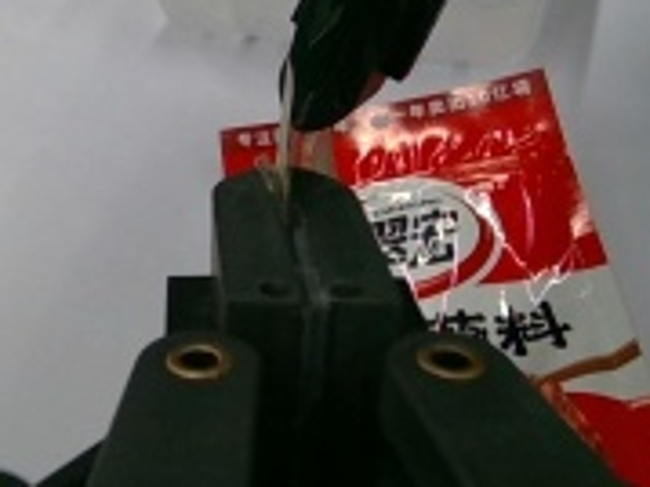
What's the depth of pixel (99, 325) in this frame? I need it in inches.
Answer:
approximately 13.9 in
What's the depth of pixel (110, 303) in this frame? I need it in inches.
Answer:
approximately 14.1 in
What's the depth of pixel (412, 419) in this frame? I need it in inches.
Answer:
approximately 2.8 in
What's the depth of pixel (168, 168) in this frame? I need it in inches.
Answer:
approximately 16.0 in
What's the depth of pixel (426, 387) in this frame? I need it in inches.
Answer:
approximately 2.9 in
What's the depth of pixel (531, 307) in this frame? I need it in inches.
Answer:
approximately 13.2 in
